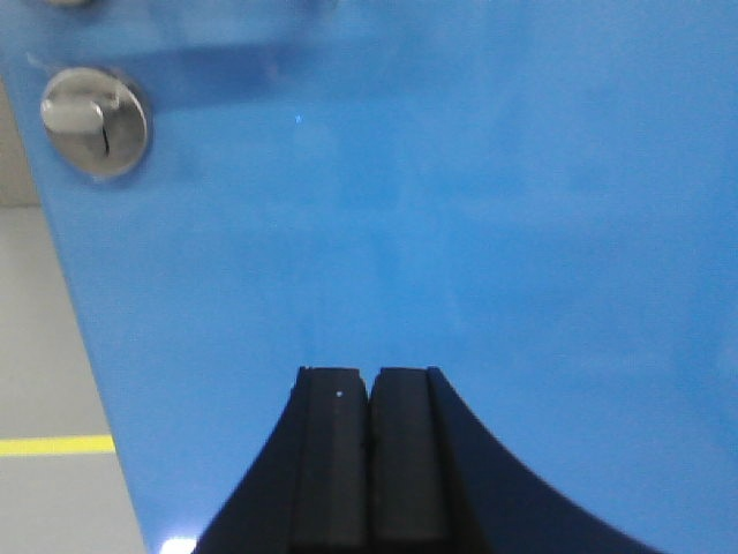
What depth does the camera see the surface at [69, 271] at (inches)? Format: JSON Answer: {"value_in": 14.1}
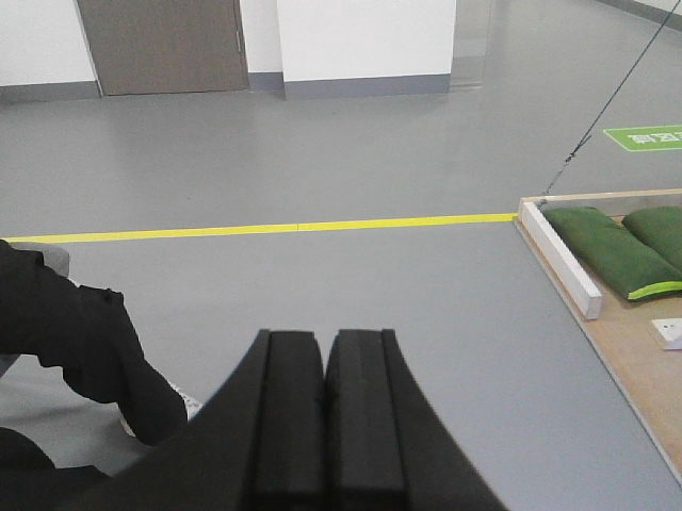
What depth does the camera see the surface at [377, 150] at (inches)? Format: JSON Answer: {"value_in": 95.5}
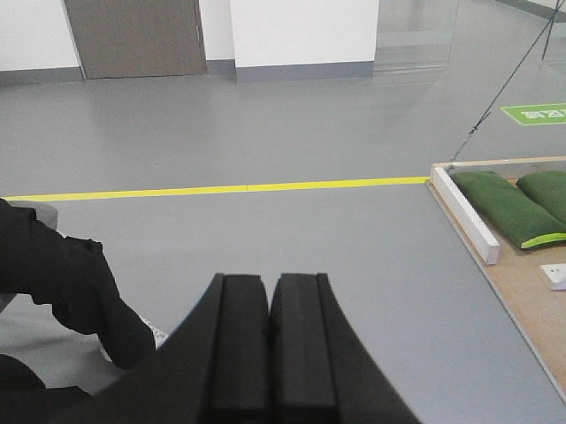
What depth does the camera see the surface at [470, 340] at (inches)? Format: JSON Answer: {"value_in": 46.1}
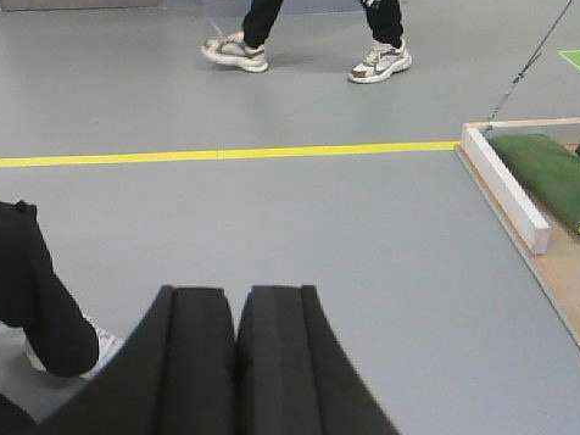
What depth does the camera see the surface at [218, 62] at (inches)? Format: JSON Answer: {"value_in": 99.7}
